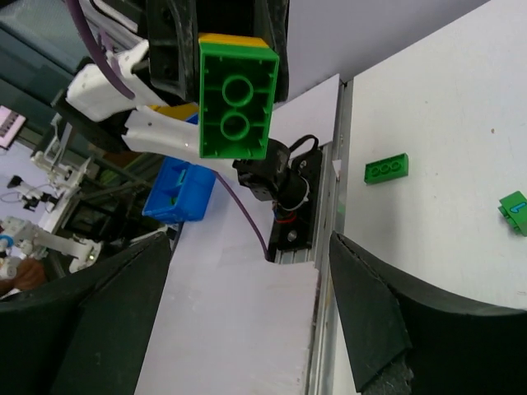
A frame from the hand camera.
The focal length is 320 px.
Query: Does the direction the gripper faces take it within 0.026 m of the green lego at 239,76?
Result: No
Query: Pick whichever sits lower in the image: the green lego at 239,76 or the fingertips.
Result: The fingertips
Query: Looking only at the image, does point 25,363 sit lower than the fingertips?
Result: Yes
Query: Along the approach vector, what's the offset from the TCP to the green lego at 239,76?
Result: 0.040 m
